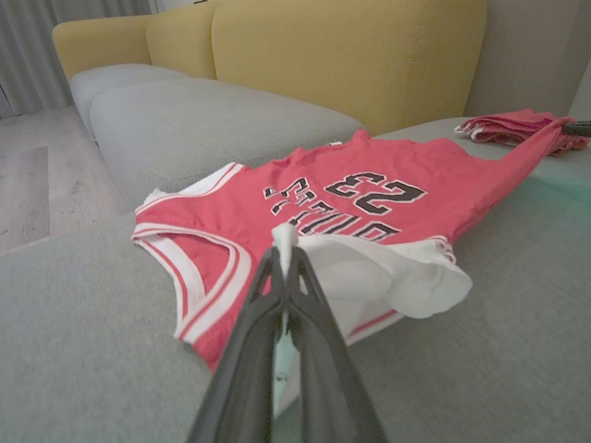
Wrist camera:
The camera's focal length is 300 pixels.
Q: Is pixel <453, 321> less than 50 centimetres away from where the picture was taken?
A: Yep.
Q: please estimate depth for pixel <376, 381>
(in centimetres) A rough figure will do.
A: 17 centimetres.
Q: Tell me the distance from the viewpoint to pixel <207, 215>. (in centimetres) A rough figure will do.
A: 31 centimetres.
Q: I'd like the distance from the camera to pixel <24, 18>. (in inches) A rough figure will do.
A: 93 inches.
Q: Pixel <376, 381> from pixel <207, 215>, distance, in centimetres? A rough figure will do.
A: 22 centimetres.
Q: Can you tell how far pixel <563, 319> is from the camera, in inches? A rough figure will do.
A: 8 inches.
